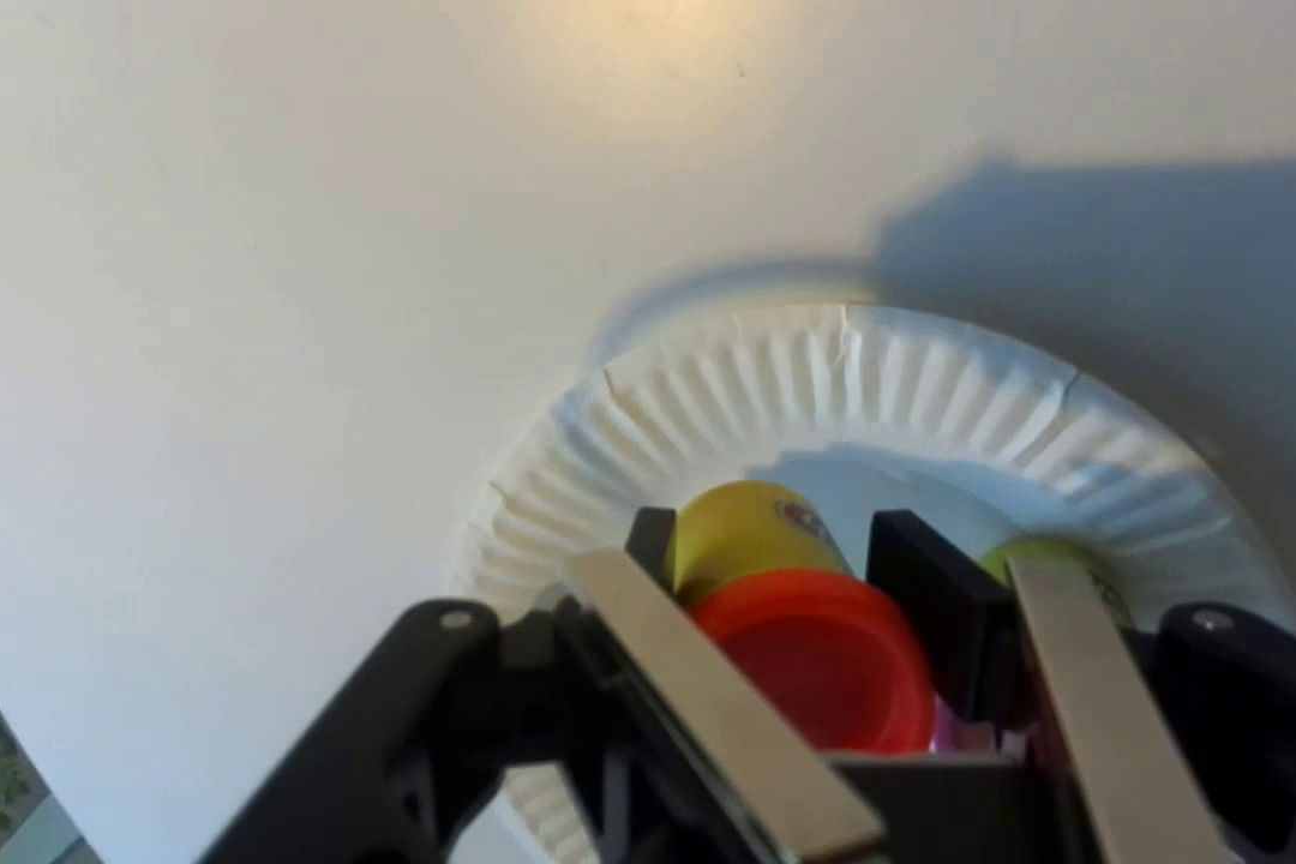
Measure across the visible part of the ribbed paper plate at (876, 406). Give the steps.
Real size ≈ 16.7 cm
Edge pixels: (507, 460), (1209, 469)
Size in pixels = sqrt((1209 - 507)^2 + (469 - 460)^2) = 702 px
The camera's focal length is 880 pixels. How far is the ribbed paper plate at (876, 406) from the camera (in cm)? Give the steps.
Distance from the camera = focal length * real size / size in pixels = 880 * 16.7 / 702 = 20.9 cm
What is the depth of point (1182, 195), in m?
0.189
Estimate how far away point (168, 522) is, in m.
0.301
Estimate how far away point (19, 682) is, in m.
0.354
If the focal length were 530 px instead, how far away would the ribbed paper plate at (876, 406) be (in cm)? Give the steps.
Distance from the camera = focal length * real size / size in pixels = 530 * 16.7 / 702 = 12.6 cm
